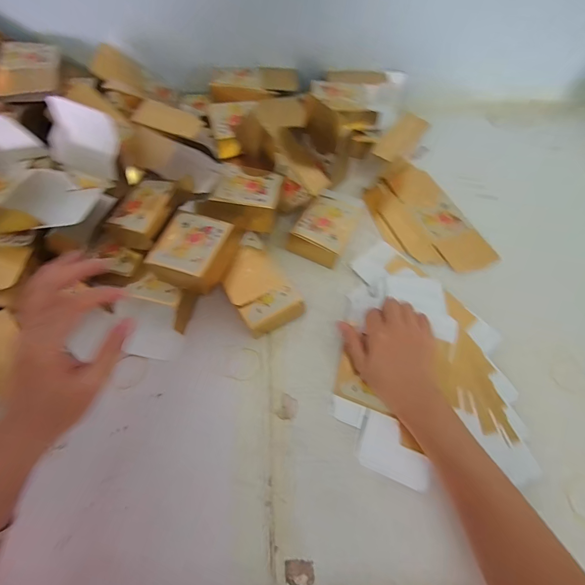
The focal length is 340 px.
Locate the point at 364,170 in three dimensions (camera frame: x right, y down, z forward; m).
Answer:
(0.110, -0.191, 0.527)

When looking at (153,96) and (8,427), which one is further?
(153,96)

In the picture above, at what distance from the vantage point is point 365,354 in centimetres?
36.4

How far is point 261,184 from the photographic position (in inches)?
16.17

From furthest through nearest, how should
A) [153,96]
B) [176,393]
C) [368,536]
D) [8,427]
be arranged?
1. [153,96]
2. [176,393]
3. [368,536]
4. [8,427]

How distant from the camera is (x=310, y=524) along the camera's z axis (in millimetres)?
336

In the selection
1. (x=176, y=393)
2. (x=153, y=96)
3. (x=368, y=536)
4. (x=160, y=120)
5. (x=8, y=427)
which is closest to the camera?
(x=8, y=427)

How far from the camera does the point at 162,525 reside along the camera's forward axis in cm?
33.9

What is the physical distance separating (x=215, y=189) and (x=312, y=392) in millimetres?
272

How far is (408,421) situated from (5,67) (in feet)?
2.125

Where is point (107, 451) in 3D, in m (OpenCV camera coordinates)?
(-0.197, 0.168, 0.355)

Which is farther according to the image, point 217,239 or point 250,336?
point 250,336

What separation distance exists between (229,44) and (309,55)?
146mm

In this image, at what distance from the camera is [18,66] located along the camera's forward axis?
40.9cm

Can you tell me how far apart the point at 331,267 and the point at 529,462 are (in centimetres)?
28.8

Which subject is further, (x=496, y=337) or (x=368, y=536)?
(x=496, y=337)

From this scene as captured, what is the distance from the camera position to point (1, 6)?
46.6cm

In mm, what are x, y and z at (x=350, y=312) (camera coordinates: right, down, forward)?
(71, 24, 429)

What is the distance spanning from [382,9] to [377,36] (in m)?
0.045

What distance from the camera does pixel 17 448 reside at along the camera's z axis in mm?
241

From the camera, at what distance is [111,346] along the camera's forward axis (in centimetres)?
25.1

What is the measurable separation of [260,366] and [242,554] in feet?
0.573

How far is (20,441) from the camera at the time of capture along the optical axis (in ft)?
0.791
